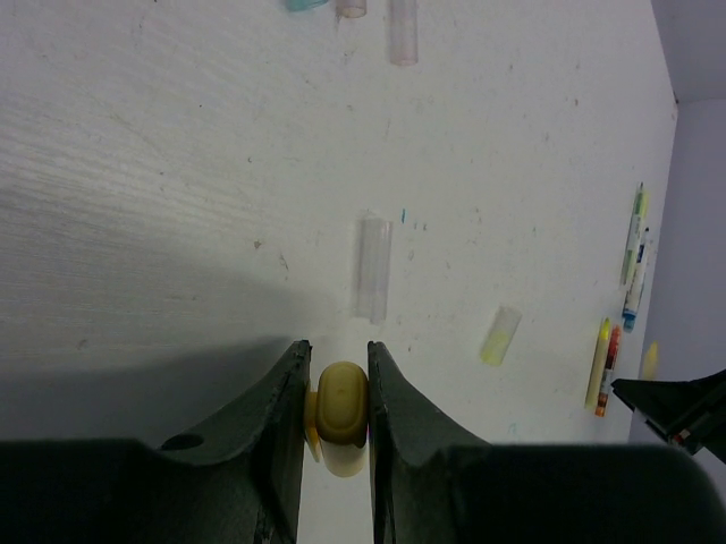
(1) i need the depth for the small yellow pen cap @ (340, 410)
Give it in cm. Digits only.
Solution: 11.6
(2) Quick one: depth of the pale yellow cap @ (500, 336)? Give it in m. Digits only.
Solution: 0.292
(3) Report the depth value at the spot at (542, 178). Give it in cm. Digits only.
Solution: 31.8
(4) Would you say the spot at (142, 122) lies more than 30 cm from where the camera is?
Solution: No
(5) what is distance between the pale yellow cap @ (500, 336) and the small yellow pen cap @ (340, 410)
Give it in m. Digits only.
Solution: 0.199
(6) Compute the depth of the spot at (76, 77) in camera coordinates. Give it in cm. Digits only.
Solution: 9.9
